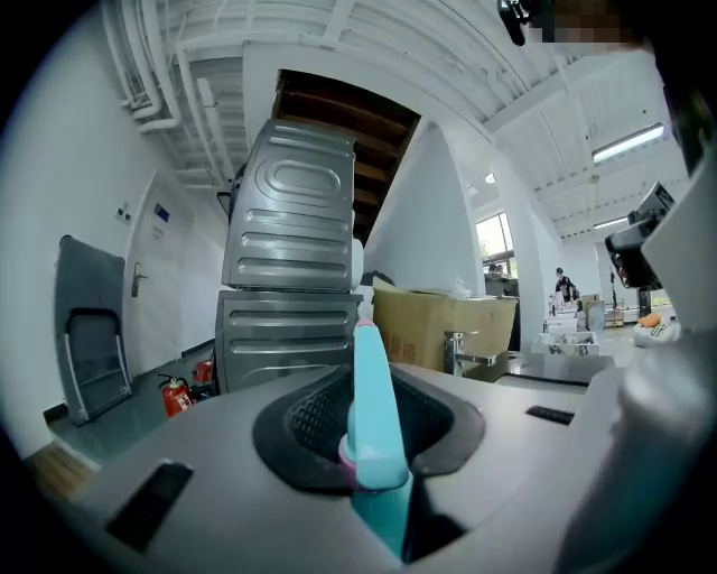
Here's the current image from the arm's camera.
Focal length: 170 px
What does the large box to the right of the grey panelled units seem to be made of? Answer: It seems to be made of cardboard.
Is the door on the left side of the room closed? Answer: Yes, the door on the left is closed.
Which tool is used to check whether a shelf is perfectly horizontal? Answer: A spirit level
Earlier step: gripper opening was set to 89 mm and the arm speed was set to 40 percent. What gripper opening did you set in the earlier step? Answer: 89 mm
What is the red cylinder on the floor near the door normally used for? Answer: Putting out fires
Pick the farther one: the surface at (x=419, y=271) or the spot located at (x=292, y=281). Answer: The surface at (x=419, y=271).
